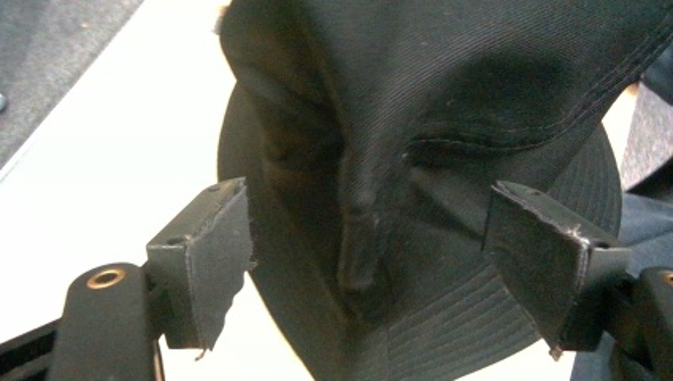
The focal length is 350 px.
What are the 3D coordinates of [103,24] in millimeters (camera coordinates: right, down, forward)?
(-882, -630, 1294)

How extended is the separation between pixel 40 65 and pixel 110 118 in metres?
1.20

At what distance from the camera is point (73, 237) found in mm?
363

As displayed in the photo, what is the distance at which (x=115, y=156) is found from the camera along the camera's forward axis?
1.277 feet

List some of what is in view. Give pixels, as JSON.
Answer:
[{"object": "crown", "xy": [357, 230]}]

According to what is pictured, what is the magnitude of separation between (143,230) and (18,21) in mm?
1521

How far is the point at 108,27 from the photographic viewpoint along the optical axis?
128.9 centimetres

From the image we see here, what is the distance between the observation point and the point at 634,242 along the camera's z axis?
1.255 ft

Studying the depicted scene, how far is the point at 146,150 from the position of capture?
391 mm

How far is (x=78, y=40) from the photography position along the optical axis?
1266mm

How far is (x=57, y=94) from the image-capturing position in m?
1.19

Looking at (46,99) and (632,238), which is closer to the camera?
(632,238)

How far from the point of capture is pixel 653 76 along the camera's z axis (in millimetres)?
386

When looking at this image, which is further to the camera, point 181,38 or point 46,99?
point 46,99

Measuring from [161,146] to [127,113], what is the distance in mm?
66

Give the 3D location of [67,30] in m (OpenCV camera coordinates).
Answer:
(-1.007, -0.599, 1.279)

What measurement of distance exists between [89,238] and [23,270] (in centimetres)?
7.4
